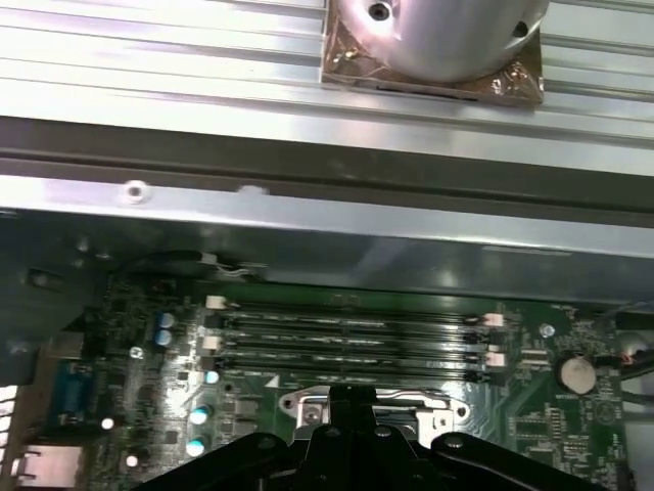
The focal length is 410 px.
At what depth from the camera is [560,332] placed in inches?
9.25

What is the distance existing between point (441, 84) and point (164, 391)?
26.2 centimetres

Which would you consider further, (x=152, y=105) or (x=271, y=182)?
(x=152, y=105)

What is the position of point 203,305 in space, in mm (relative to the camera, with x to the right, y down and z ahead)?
(-66, 30, 223)

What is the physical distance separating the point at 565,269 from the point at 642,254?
0.079 meters

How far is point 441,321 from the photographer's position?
229mm

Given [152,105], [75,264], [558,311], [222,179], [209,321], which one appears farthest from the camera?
[152,105]

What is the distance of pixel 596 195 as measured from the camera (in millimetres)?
87

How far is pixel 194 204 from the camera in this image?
8.1 centimetres

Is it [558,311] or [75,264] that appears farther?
[558,311]

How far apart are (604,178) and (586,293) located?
14.4cm

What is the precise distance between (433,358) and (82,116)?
25.9 cm

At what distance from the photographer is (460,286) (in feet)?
0.686

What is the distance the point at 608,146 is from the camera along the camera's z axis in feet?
0.955

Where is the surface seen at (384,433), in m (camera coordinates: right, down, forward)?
(0.017, 0.051, 0.112)

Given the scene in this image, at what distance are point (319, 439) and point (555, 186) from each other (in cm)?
8.4

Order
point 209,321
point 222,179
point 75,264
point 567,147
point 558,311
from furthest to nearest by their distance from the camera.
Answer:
point 567,147, point 558,311, point 209,321, point 75,264, point 222,179

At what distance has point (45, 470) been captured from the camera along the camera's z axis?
174 millimetres

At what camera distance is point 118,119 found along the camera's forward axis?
0.259 metres

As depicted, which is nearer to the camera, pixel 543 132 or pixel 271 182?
pixel 271 182

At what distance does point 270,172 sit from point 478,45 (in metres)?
0.228

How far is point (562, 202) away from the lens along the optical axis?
87 millimetres

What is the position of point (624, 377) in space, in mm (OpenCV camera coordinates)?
(182, 77, 242)
